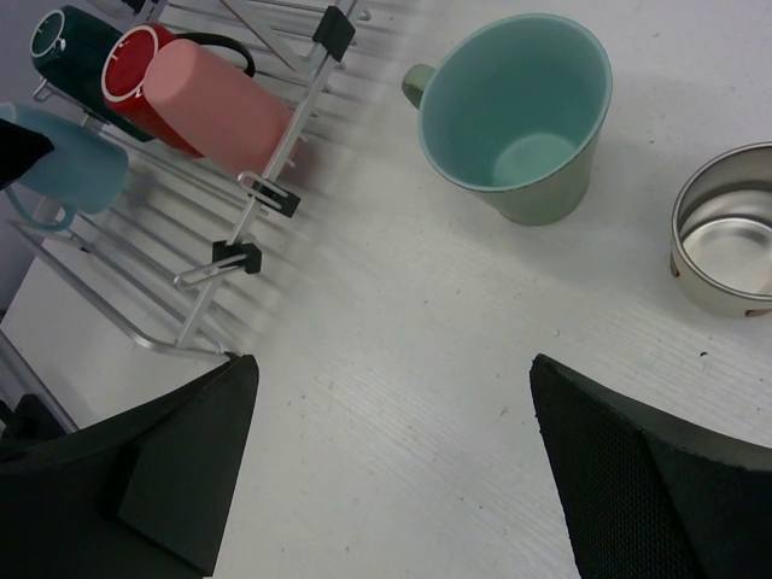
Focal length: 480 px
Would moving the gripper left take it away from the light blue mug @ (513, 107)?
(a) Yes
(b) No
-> a
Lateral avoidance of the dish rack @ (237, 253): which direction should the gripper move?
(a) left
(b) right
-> b
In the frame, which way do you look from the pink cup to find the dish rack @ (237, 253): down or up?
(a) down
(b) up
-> a
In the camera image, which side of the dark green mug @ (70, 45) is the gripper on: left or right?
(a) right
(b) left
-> a
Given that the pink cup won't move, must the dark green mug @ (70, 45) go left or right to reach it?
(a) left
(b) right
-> b
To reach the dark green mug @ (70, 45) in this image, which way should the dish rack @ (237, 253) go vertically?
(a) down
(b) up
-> b
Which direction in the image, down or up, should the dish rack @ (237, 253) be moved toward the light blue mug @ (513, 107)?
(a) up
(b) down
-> a
